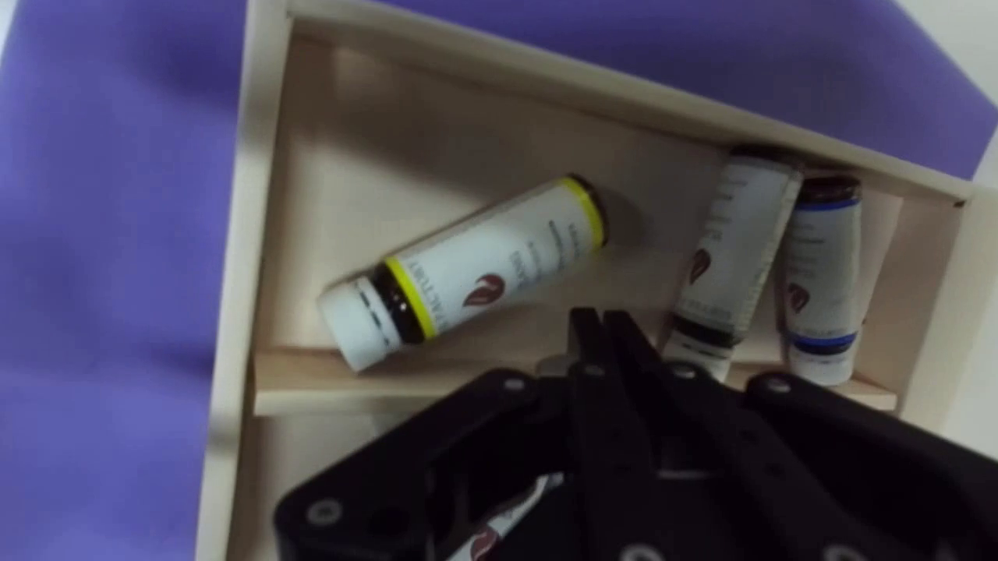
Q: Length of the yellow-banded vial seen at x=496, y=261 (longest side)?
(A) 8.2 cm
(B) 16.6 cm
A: A
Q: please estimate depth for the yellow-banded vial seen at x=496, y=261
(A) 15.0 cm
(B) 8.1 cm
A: A
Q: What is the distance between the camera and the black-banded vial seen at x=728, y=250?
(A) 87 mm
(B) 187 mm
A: B
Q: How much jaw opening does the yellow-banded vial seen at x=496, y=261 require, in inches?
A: 1.0 in.
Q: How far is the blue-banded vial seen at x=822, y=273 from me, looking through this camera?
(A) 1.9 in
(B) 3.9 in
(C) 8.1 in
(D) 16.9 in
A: C
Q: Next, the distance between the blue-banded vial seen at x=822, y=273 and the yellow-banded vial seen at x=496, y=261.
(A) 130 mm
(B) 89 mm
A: A
